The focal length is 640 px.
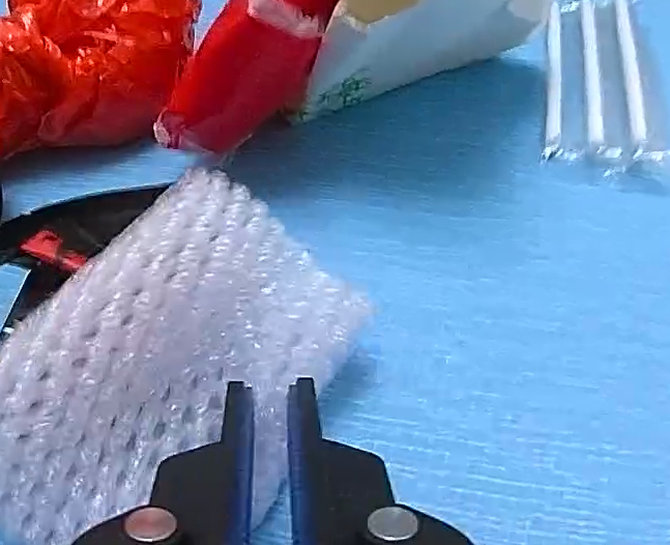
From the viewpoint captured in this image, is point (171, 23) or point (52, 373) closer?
point (52, 373)

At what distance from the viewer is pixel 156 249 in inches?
5.27

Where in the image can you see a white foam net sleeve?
(155, 337)

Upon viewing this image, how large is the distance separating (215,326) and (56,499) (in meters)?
0.050

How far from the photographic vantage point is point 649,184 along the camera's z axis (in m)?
0.177

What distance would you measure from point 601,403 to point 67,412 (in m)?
0.117

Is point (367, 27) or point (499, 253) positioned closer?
point (367, 27)

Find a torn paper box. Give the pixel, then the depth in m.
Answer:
[425, 26], 0.162 m

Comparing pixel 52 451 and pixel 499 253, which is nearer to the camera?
pixel 52 451

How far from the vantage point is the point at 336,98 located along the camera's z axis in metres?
0.193

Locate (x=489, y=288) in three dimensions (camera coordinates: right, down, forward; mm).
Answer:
(39, 4, 159)

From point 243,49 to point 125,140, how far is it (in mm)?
76

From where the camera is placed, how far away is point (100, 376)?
0.123 m

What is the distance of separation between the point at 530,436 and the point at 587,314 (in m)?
0.037

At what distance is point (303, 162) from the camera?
19.4cm

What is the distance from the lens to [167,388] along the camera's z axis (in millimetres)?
127

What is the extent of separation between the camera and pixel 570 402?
0.451 feet

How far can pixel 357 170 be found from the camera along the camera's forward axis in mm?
190

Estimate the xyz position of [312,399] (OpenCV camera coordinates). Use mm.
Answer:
(-4, 23, 114)
